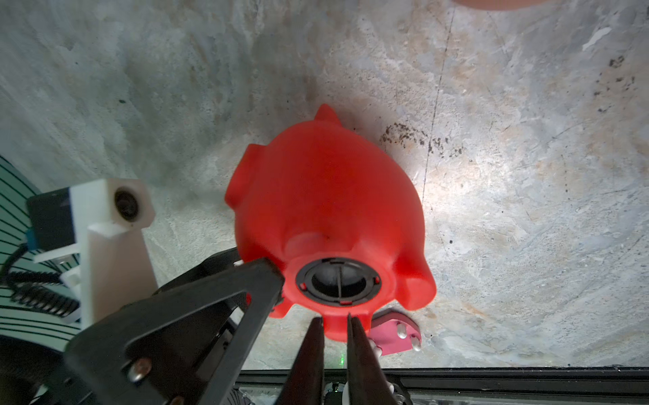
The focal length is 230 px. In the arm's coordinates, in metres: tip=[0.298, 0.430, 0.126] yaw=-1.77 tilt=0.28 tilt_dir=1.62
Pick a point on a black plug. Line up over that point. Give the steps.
Black plug: at (339, 280)
Spot straight below the gripper: (346, 276)
Gap right in the image: about -0.003 m
Gap up in the image: about -0.004 m
Image right, in the arm's axes = (cos(yaw), sin(yaw)) = (cos(-1.77), sin(-1.77)) = (-0.198, -0.980)
Image up, in the arm's axes = (-sin(yaw), cos(yaw)) = (0.980, -0.198)
Move = gap right * image right + gap up * image up = -0.003 * (-0.198, -0.980) + (-0.004) * (0.980, -0.198) = (-0.003, 0.004) m
Target = tip + move = (0.298, 0.430) + (-0.003, 0.004) = (0.295, 0.434) m
Distance to move = sqrt((-0.003)^2 + 0.004^2) = 0.005 m
Lined up already (within 0.02 m)? 0.005 < 0.02, so yes
